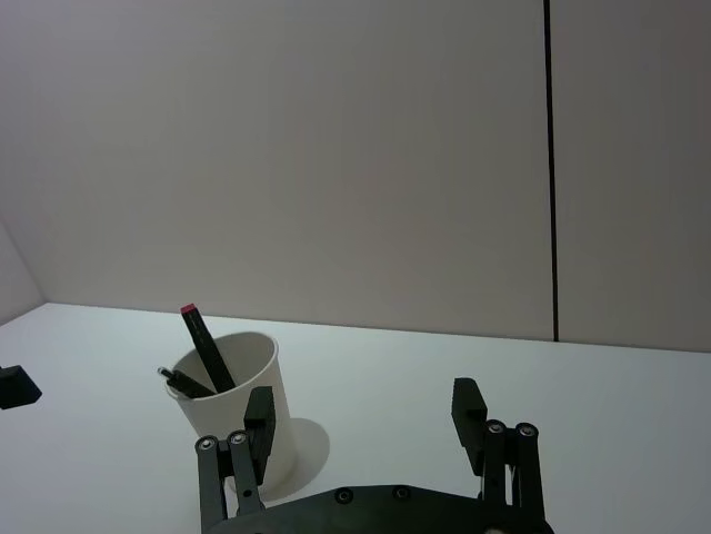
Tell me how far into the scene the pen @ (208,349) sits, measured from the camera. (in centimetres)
36.2cm
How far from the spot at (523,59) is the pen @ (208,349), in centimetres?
36.6cm
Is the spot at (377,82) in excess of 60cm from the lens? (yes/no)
no
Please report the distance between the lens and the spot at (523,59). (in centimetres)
37.7cm
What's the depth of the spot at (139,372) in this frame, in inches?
23.0in
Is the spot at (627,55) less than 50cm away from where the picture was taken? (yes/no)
yes
